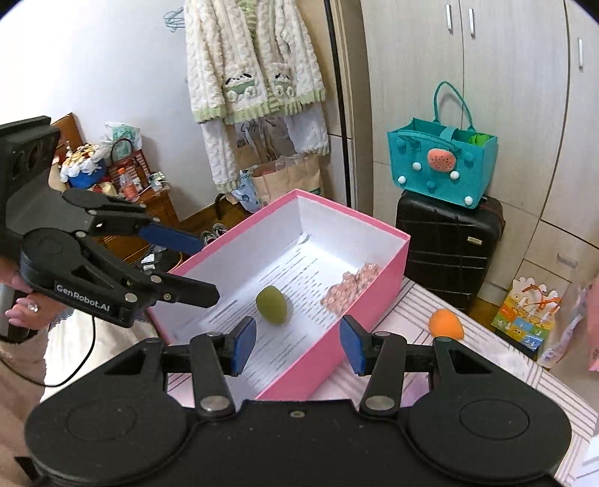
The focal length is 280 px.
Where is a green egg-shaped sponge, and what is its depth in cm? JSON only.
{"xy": [271, 304], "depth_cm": 38.9}
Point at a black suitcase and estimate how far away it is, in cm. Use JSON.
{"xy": [449, 247], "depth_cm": 79.5}
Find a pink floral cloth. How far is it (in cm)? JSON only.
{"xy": [350, 286], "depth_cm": 36.8}
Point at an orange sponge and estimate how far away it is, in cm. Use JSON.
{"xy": [446, 323], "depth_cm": 31.6}
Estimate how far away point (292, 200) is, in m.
0.446
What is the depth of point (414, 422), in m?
0.046
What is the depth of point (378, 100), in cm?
87.7
